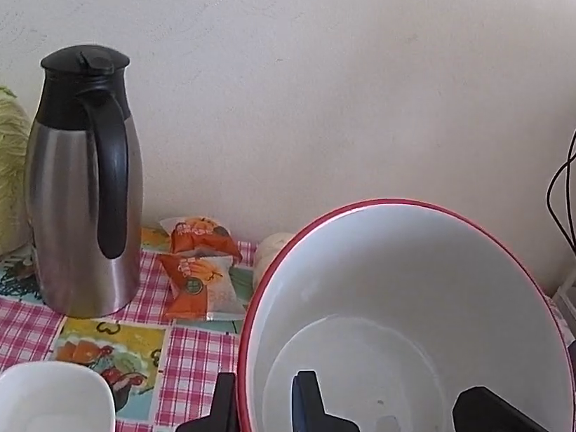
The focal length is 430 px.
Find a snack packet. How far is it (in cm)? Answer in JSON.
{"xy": [201, 281], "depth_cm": 46.2}
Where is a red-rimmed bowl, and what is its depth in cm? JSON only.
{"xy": [404, 306], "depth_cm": 15.9}
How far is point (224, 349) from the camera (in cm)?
44.9
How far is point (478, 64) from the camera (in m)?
0.471
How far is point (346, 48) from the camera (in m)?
0.467
